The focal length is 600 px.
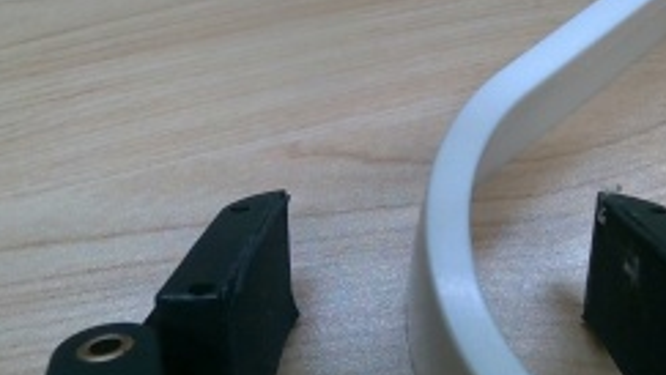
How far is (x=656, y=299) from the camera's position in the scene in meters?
0.071

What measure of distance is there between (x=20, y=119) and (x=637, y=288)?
0.128 m

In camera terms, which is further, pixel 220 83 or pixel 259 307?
pixel 220 83

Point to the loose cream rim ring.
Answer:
(513, 138)

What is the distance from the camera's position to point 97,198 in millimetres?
125

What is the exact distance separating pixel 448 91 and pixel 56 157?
8.6cm

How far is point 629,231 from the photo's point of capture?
7.7cm

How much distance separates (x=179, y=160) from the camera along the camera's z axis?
0.128m

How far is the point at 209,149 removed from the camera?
12.9 centimetres

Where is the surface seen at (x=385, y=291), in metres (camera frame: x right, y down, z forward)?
(0.010, 0.019, 0.109)

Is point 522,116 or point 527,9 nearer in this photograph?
point 522,116

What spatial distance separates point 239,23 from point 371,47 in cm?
3.3

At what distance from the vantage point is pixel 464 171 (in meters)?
0.080

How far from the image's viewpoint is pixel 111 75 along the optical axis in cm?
14.2

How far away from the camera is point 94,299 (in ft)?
0.369

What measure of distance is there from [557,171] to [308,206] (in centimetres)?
5.2

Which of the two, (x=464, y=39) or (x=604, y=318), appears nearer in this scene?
(x=604, y=318)

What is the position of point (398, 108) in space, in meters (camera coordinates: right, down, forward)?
(0.015, -0.017, 0.132)
